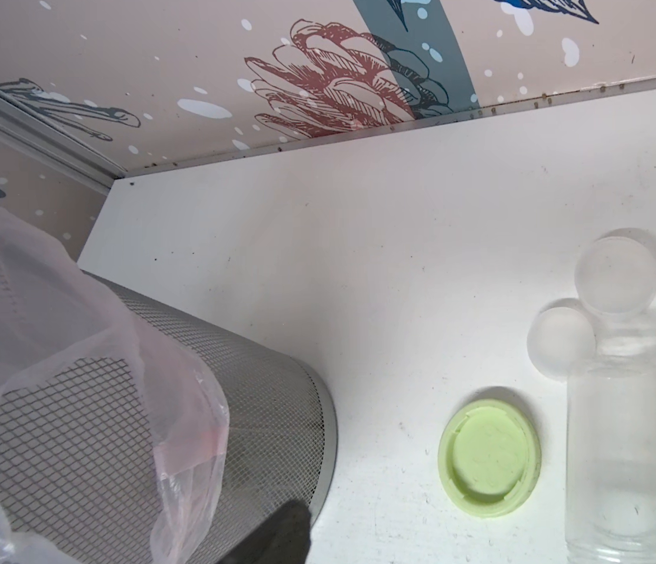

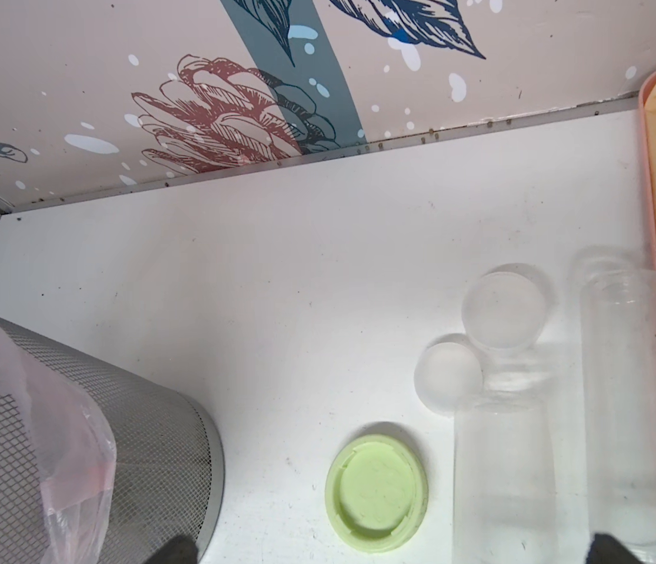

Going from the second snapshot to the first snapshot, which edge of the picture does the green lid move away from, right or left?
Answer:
left
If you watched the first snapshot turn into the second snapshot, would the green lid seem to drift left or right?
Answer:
left
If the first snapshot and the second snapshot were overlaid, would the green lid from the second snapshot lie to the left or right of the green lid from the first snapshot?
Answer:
left
